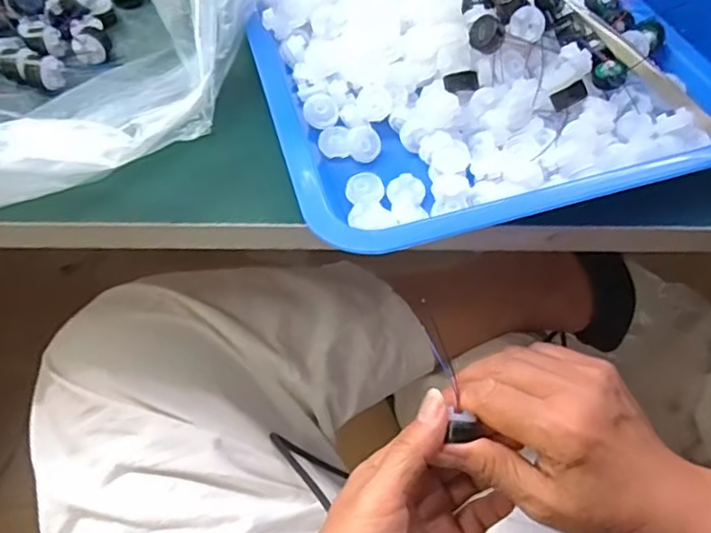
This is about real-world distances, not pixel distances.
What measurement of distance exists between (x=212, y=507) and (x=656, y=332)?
495 mm

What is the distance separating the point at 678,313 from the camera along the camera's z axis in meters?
0.632

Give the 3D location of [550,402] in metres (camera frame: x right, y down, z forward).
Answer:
(0.092, 0.064, 0.279)

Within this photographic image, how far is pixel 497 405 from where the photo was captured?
0.940 ft

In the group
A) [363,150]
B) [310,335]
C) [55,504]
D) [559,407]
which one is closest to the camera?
[559,407]

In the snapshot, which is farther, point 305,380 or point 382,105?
point 305,380

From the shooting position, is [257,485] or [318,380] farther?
[318,380]

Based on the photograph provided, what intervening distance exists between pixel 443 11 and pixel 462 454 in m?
0.278

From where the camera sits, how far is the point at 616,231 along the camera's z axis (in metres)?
0.330

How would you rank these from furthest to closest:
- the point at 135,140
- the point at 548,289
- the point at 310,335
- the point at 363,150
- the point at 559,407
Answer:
the point at 548,289 → the point at 310,335 → the point at 363,150 → the point at 135,140 → the point at 559,407

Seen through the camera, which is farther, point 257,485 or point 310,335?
point 310,335

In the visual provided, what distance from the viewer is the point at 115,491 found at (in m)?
0.407

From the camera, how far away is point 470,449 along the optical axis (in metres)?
0.292

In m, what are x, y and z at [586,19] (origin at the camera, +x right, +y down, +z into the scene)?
(0.142, -0.152, 0.370)

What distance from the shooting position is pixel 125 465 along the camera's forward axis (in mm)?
406

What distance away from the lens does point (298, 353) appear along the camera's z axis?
0.473m

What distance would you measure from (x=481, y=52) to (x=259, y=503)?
324 mm

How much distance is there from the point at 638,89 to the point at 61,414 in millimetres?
429

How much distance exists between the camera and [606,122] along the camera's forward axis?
1.116 feet

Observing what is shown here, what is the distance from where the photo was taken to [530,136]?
343 mm

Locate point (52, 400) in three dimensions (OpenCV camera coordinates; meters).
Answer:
(-0.205, 0.093, 0.446)

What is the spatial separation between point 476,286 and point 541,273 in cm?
6.3

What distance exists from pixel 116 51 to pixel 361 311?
0.255m
